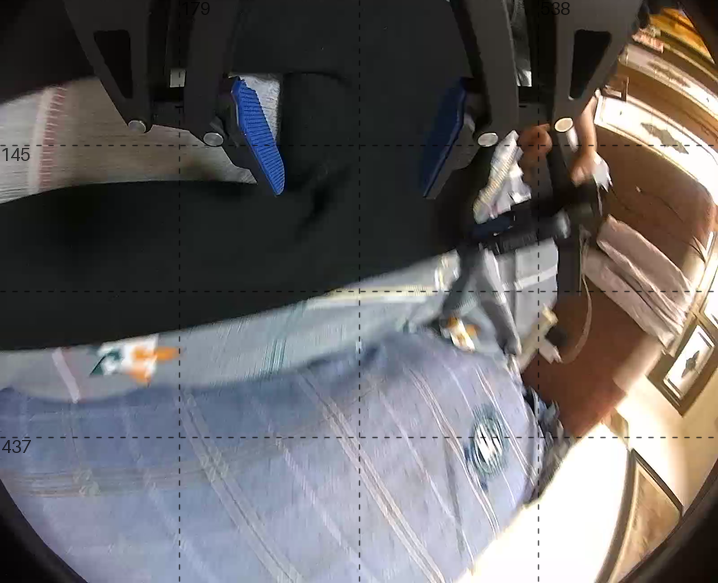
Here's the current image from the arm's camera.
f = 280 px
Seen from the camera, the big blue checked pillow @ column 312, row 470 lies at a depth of 25 cm.
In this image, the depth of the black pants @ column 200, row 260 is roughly 15 cm.
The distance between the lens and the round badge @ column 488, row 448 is 37 cm.
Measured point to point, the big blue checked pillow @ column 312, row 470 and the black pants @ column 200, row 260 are 25 cm apart.
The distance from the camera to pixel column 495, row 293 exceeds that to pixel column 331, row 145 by 27 cm.
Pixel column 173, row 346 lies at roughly 20 cm from the camera.
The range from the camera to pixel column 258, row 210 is 16 cm.
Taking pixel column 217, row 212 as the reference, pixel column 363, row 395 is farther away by 20 cm.
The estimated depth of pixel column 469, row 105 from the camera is 6 cm.
